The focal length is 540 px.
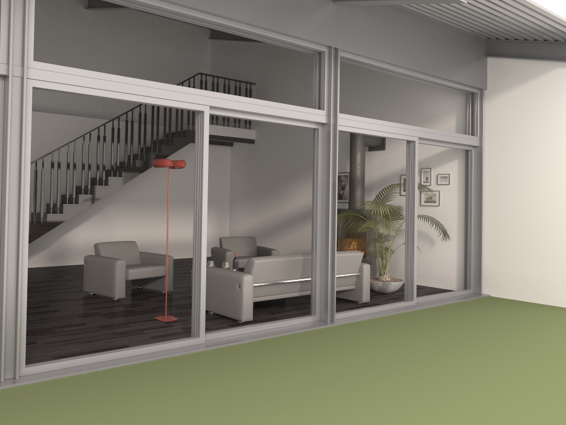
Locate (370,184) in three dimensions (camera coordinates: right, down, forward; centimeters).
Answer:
(159, -50, 977)

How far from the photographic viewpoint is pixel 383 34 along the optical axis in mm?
6456

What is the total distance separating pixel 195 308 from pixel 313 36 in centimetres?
308

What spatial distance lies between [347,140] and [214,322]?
5333 mm

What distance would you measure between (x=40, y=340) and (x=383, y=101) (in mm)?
6805

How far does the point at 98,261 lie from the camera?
7.36 meters

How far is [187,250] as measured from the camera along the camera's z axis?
12.5m

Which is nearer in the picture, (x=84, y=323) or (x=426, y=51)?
(x=84, y=323)

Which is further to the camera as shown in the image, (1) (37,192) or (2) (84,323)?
(1) (37,192)

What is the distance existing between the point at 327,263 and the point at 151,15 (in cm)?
945

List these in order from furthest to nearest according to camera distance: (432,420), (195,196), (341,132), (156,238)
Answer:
(156,238), (341,132), (195,196), (432,420)

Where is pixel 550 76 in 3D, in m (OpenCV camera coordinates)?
(3.66, -1.86, 7.29)

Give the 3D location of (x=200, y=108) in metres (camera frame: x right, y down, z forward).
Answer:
(-0.76, -0.95, 4.91)

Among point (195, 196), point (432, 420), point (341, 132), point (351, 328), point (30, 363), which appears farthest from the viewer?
point (341, 132)

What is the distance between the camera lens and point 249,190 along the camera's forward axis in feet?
41.4

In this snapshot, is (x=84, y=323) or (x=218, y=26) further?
(x=84, y=323)

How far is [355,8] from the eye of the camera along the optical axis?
20.1 ft

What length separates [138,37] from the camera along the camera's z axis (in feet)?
41.5

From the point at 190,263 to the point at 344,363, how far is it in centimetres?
744

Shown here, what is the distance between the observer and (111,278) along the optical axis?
716 cm

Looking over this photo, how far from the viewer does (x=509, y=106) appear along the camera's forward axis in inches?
305

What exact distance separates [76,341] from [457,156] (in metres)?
6.09

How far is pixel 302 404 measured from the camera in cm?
361
